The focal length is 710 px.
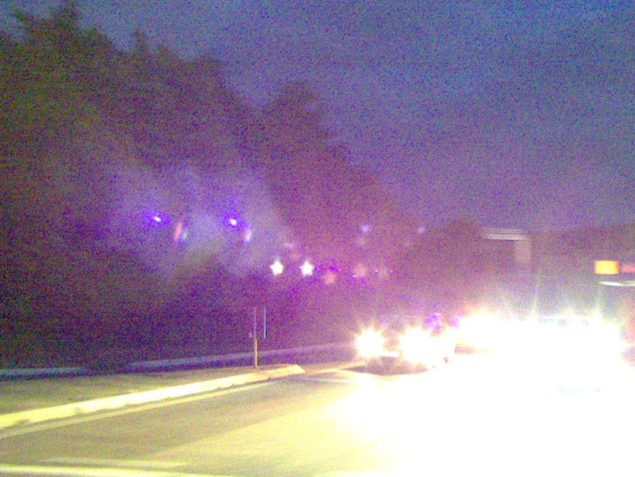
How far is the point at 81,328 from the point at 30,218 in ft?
13.6

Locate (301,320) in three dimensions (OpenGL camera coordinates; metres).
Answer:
(-0.78, -4.18, -38.04)

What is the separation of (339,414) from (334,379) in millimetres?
4595

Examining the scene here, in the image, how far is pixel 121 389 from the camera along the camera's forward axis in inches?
488

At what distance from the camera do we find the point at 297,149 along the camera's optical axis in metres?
50.4

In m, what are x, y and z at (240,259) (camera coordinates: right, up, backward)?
(-3.70, -1.03, -35.25)

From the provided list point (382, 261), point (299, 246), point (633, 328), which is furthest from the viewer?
point (382, 261)

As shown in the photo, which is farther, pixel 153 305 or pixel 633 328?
pixel 633 328

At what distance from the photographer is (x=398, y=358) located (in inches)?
675

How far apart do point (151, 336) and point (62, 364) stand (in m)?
5.97

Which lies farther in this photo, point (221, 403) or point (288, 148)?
point (288, 148)

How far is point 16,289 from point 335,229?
18.8 metres

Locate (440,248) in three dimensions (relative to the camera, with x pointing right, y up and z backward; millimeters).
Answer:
(12536, -998, -71341)

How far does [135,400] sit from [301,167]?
37707 mm

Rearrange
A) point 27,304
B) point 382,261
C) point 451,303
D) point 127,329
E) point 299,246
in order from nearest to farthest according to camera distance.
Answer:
1. point 27,304
2. point 127,329
3. point 299,246
4. point 382,261
5. point 451,303

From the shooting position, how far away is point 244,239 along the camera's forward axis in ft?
118

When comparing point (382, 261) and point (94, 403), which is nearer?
point (94, 403)

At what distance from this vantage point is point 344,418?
399 inches

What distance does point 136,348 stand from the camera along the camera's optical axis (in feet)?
89.6

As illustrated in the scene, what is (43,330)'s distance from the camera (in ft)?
84.0

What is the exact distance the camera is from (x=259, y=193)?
3951 centimetres

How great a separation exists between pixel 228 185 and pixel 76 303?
14.5m

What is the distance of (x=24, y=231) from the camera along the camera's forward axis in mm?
26712
